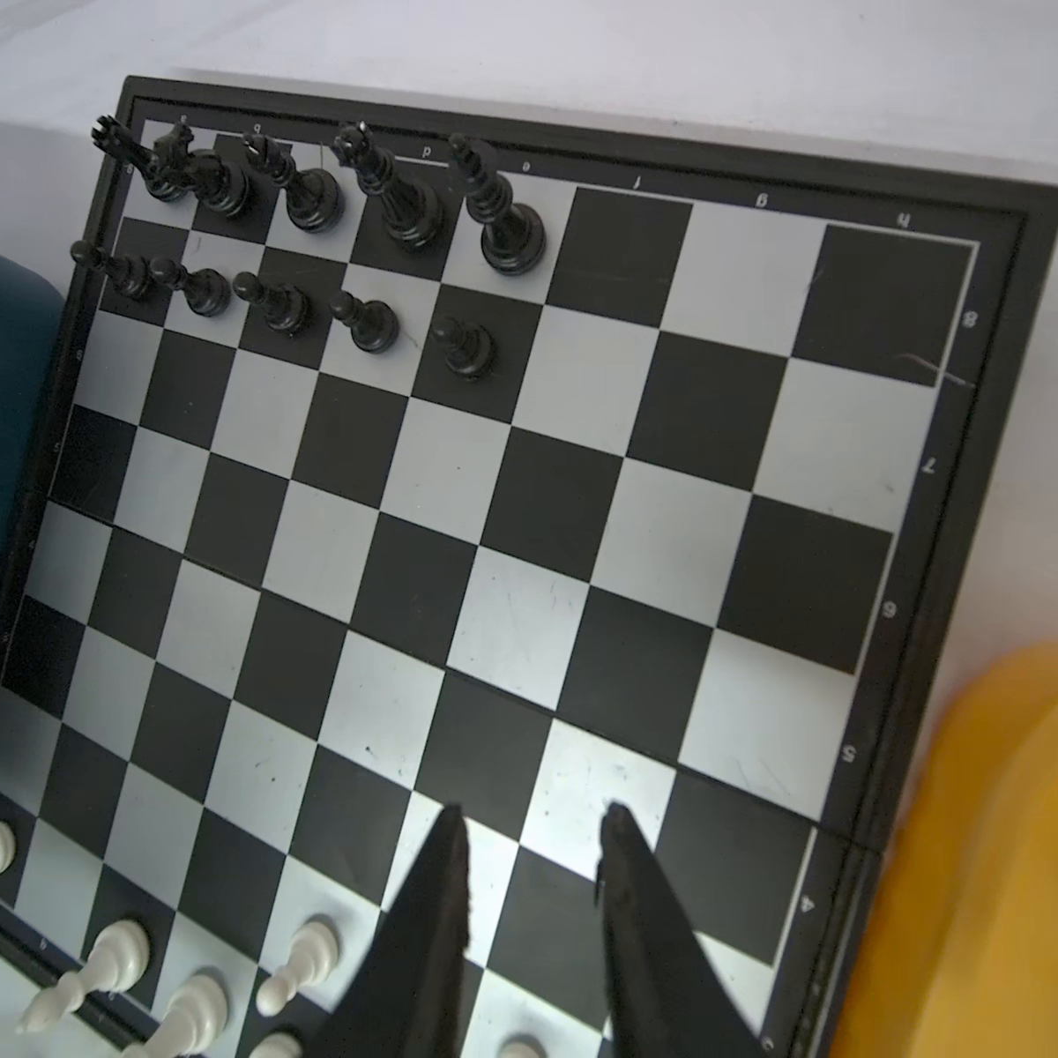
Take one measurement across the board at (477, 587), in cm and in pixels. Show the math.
Real size: about 31.5 cm
Opposite edges: (27, 473), (924, 701)
Apparent size = sqrt((924 - 27)^2 + (701 - 473)^2) = 926 px
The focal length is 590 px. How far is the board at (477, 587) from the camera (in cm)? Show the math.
Depth = focal length * real size / apparent size = 590 * 31.5 / 926 = 20.1 cm
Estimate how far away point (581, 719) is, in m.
0.169
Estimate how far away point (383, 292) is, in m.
0.196
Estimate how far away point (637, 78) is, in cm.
19.9
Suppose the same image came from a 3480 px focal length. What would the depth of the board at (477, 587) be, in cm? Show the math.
Depth = focal length * real size / apparent size = 3480 * 31.5 / 926 = 118.4 cm
